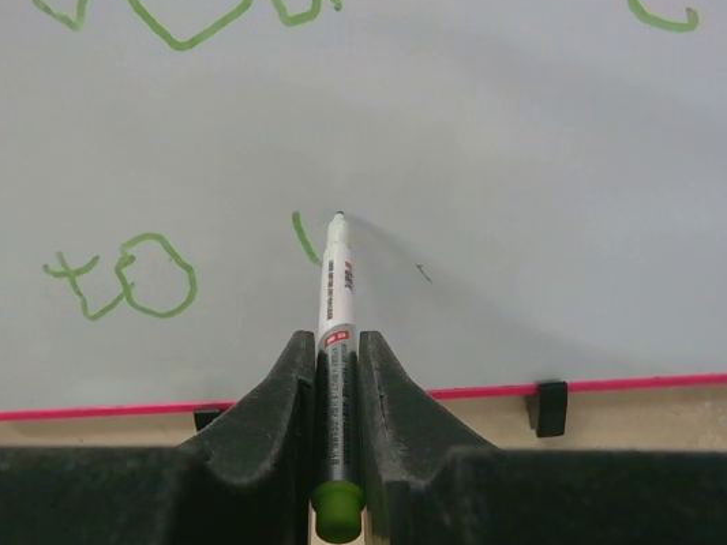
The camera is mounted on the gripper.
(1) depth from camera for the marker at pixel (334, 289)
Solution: Around 16.7 cm.
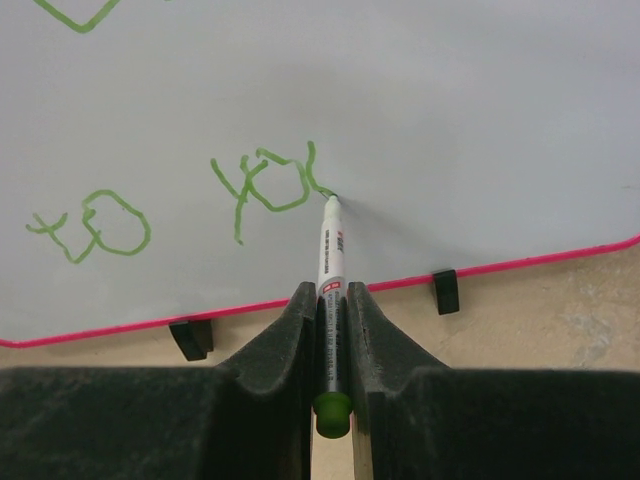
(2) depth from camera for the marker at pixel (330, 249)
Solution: Around 16.7 cm.
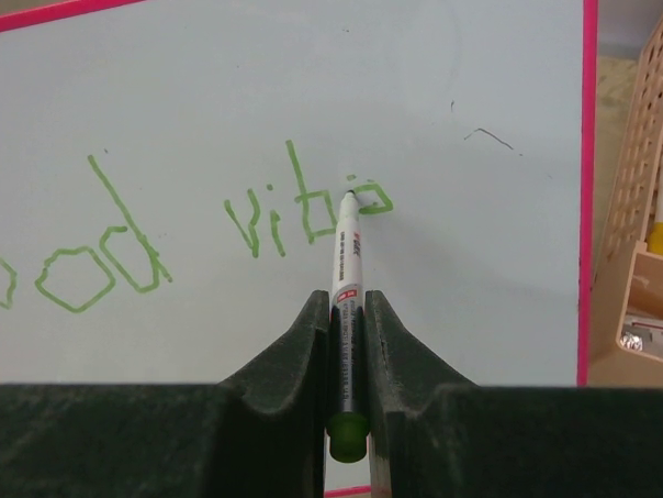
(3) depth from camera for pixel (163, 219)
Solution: Around 22.5 cm.
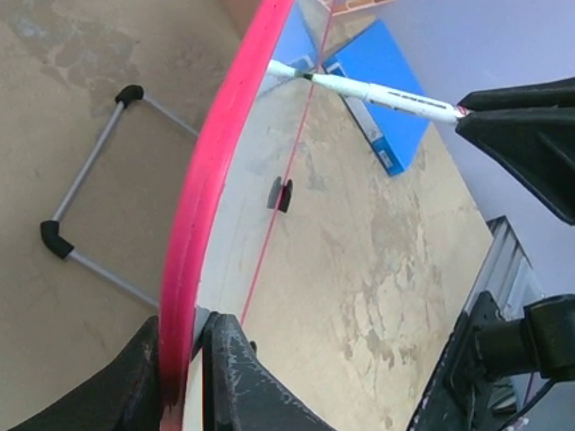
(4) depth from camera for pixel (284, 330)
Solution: Around 47.4 cm.
